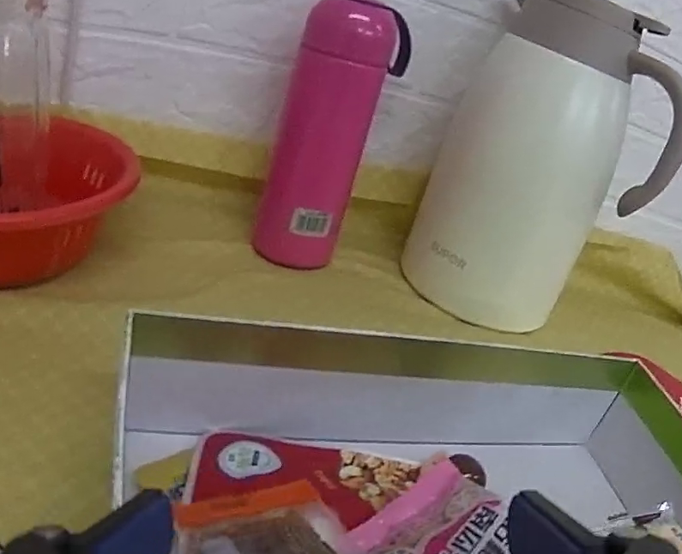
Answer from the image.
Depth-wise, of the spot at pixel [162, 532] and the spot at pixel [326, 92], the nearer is the spot at pixel [162, 532].
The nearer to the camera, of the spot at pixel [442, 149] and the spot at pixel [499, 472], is the spot at pixel [499, 472].
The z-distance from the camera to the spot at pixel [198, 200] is 504 millimeters.
